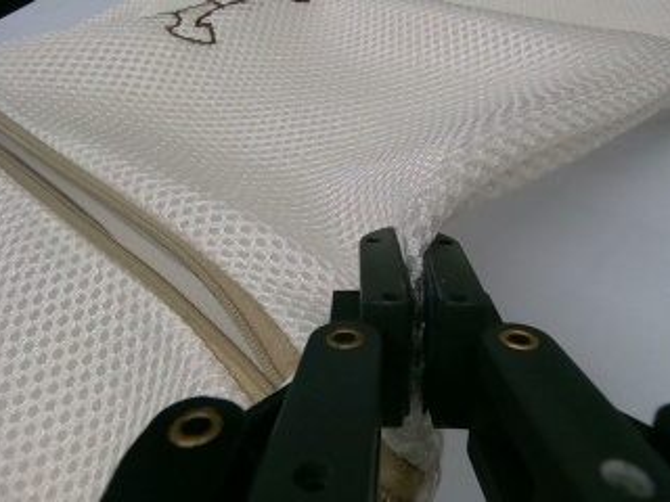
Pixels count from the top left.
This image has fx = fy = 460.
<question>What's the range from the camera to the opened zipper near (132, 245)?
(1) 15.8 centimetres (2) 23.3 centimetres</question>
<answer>1</answer>
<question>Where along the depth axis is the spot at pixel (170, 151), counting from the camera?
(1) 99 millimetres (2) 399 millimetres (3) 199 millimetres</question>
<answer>3</answer>
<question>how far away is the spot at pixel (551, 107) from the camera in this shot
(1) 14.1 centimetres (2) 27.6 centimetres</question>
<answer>1</answer>
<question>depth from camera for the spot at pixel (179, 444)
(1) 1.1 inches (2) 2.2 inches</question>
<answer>2</answer>
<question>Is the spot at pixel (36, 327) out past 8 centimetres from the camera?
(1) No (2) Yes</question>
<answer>2</answer>
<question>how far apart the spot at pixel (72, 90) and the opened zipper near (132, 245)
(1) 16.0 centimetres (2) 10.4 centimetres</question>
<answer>2</answer>
